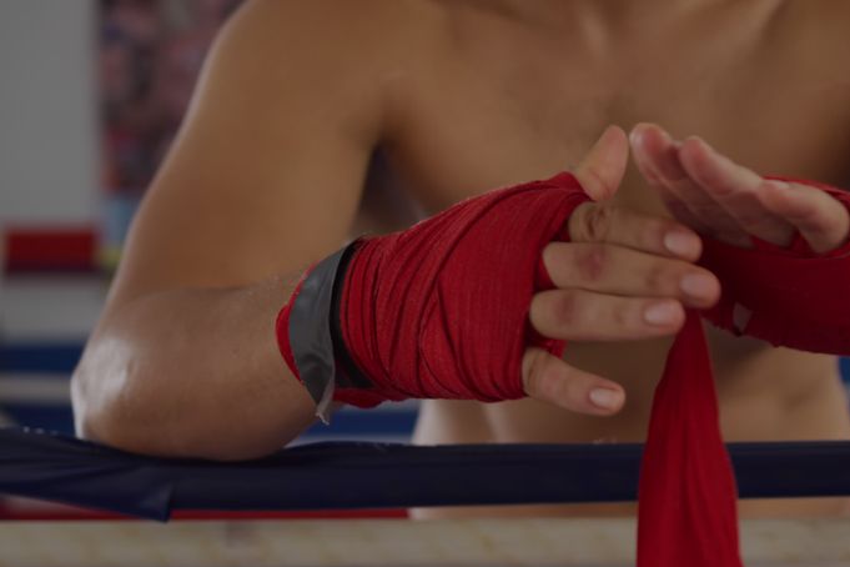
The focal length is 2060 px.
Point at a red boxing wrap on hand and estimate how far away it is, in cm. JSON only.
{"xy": [447, 300], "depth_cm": 93.6}
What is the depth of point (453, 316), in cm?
93.4
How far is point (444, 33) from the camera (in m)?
1.302
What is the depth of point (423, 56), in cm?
128.2
